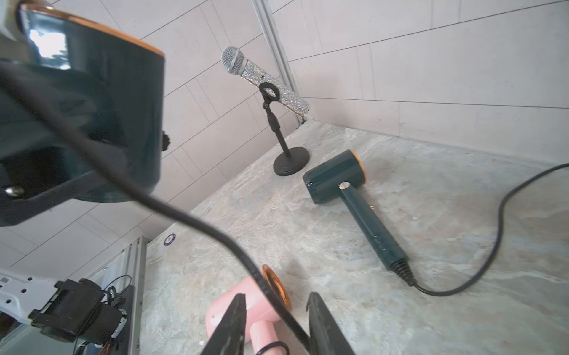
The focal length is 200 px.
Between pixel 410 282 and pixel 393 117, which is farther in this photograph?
pixel 393 117

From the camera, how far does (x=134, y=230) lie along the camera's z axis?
706 mm

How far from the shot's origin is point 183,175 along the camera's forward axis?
72.4 centimetres

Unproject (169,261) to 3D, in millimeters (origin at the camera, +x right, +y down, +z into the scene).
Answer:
(-291, 186, 547)

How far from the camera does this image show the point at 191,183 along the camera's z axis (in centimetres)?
74.6

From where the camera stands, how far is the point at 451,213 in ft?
1.02

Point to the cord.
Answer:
(197, 221)

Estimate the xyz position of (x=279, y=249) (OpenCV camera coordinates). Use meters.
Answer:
(0.008, 0.117, 0.410)

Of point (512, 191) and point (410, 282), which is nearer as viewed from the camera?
point (410, 282)

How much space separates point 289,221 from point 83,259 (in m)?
0.72

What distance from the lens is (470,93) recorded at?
345 millimetres

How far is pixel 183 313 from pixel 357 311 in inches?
13.33

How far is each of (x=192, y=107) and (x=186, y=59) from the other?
13.1 centimetres

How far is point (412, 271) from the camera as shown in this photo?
281 mm

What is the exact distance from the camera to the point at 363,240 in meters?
0.34

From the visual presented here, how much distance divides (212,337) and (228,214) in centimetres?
52.5

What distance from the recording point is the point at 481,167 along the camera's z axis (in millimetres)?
342

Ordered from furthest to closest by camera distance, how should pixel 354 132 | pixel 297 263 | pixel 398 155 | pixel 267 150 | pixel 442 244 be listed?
pixel 267 150, pixel 354 132, pixel 398 155, pixel 297 263, pixel 442 244
